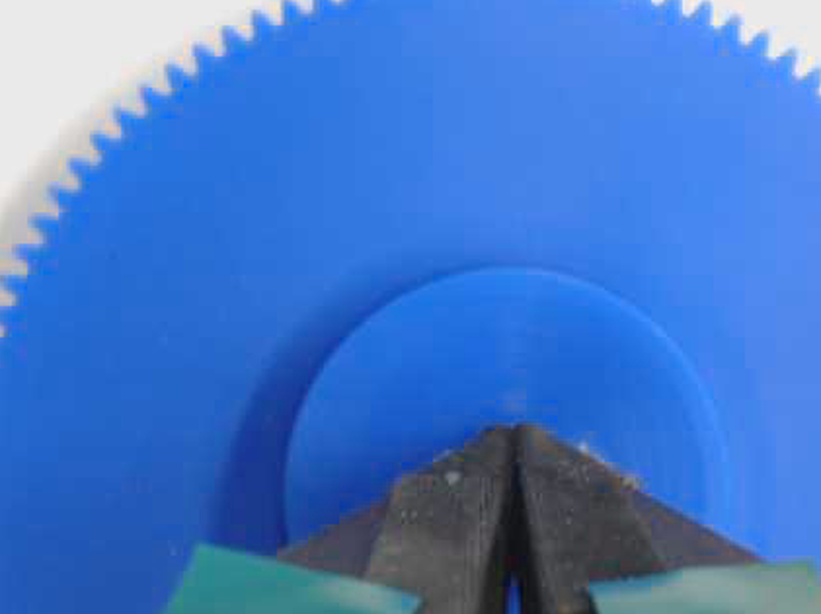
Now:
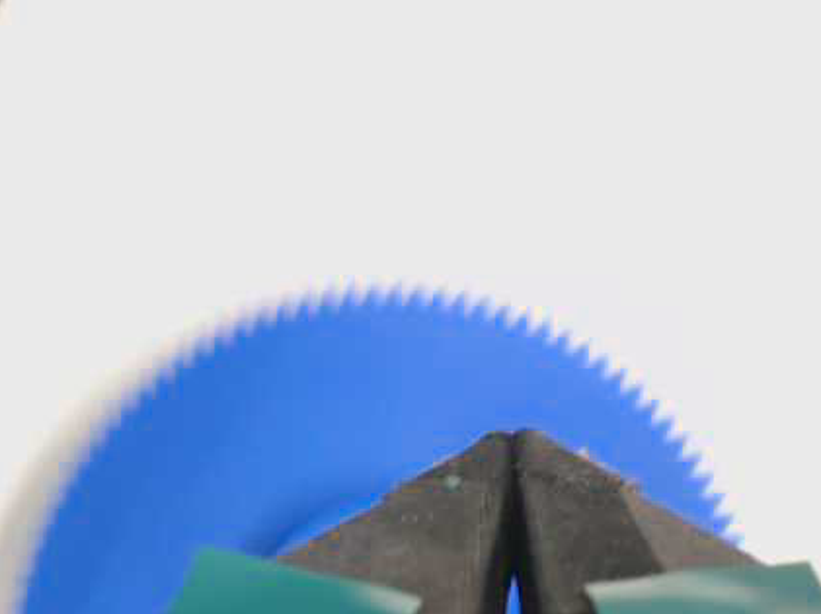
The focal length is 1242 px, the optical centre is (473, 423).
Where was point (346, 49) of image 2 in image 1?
out of view
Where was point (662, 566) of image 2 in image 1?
on the gripper
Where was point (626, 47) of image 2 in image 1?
out of view
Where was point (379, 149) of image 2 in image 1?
out of view
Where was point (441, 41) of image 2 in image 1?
out of view
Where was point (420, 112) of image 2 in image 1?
out of view
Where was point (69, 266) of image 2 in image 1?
out of view
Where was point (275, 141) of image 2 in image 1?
out of view
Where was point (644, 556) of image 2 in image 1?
on the gripper
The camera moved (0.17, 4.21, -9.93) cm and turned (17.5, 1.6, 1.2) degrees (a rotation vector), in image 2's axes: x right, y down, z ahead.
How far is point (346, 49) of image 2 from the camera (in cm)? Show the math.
Match in image 1: out of view, so can't triangulate
Estimated depth ≈ 26.2 cm
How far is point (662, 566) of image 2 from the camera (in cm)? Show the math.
Match in image 1: it moves with the camera, so can't triangulate
Estimated depth ≈ 9.8 cm
